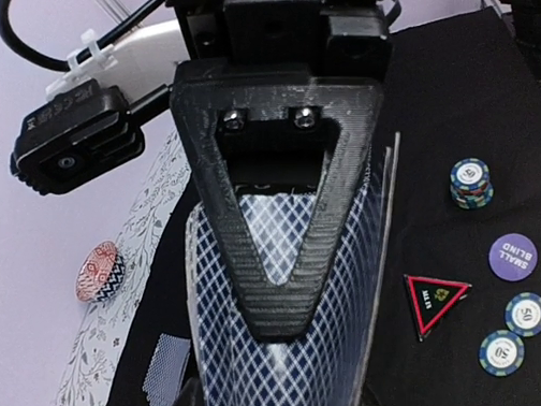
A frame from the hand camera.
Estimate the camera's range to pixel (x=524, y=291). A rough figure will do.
roughly 26 cm
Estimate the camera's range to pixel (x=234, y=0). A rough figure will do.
roughly 9 cm
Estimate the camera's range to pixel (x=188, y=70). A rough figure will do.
roughly 11 cm
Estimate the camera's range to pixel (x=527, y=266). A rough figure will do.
roughly 27 cm
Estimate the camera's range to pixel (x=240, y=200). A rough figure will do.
roughly 11 cm
